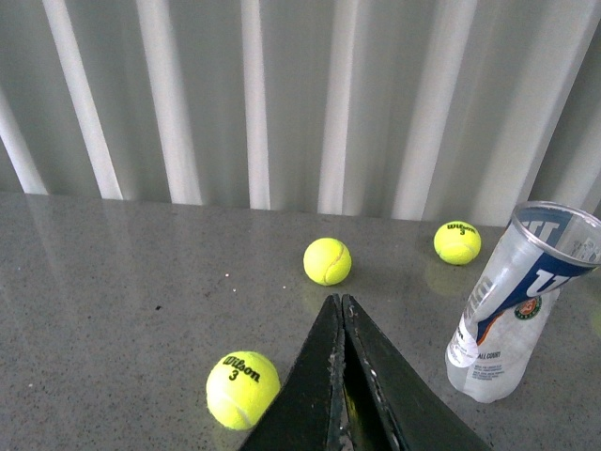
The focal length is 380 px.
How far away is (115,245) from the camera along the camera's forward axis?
0.59 m

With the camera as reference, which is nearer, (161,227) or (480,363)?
(480,363)

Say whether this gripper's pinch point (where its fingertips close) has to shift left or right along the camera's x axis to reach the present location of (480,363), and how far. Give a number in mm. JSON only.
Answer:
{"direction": "right", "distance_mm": 165}

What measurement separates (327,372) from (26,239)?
2.272 feet

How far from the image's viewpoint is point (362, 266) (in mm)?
578

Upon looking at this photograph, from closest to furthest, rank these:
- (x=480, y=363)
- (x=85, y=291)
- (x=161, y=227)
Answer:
1. (x=480, y=363)
2. (x=85, y=291)
3. (x=161, y=227)

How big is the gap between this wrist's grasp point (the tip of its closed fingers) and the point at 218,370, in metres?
0.27

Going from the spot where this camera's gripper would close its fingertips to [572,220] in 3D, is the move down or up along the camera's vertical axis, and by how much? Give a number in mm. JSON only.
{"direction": "up", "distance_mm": 31}

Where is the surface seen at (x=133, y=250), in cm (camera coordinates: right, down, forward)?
(-26.1, 3.0, 58.5)

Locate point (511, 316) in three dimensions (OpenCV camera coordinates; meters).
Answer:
(0.187, 0.075, 0.330)

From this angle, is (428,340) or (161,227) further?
(161,227)

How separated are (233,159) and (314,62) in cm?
22.0

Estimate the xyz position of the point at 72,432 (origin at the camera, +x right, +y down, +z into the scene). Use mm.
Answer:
(-208, 184, 339)

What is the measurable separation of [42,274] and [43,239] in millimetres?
102

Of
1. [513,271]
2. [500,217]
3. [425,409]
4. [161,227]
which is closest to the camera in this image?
[425,409]

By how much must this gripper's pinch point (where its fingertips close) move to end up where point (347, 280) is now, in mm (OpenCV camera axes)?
(60, 50, 444)

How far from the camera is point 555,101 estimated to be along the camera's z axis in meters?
0.57

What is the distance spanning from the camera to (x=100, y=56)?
0.59 m

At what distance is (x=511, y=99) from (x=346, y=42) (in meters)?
0.28

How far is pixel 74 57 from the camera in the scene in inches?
22.79

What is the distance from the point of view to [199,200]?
0.72 meters

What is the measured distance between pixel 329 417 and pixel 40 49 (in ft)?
2.50

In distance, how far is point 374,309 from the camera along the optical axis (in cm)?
49.7

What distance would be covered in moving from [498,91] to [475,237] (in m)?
0.24

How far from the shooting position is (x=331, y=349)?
0.08 metres

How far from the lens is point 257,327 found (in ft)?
1.51

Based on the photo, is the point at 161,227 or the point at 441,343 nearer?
the point at 441,343
